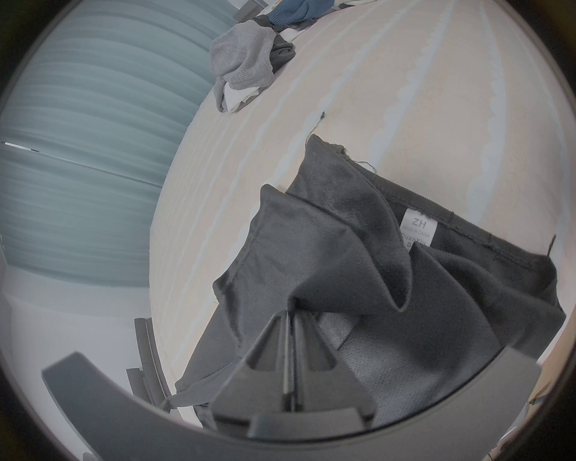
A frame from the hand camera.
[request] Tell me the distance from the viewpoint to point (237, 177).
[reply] Around 208mm.
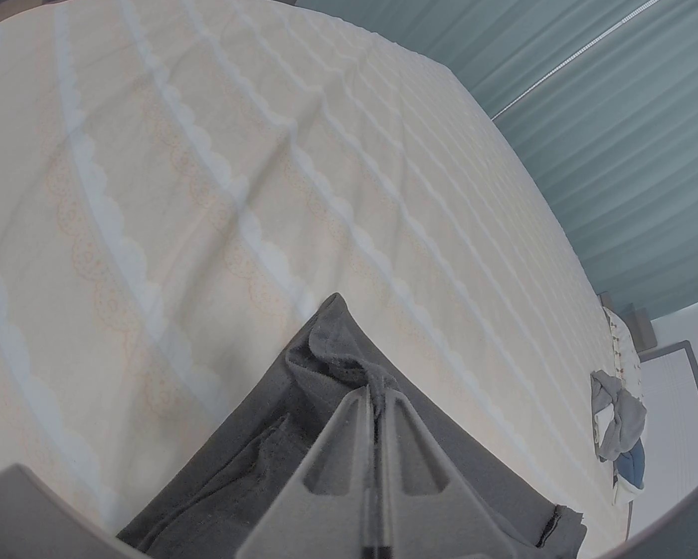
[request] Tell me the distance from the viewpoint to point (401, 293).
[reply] Around 214mm.
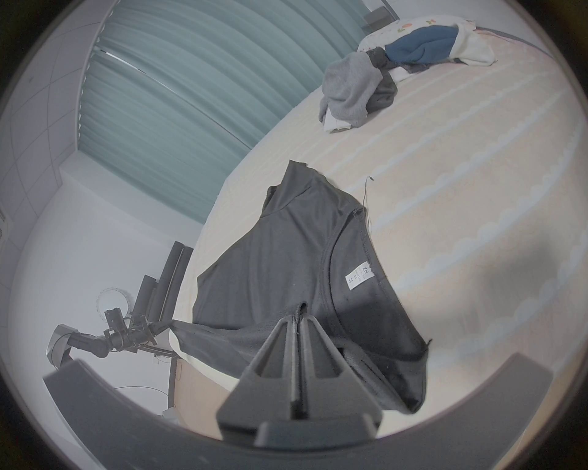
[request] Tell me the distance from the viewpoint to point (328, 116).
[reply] Around 334mm.
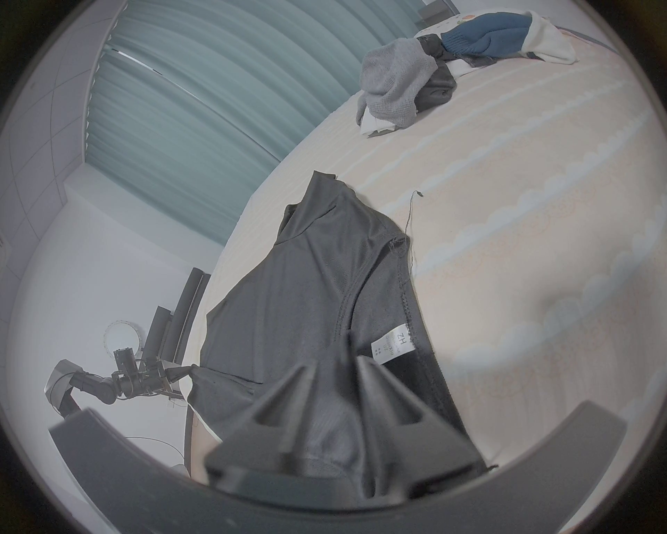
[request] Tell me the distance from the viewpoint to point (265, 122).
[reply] Around 1100mm.
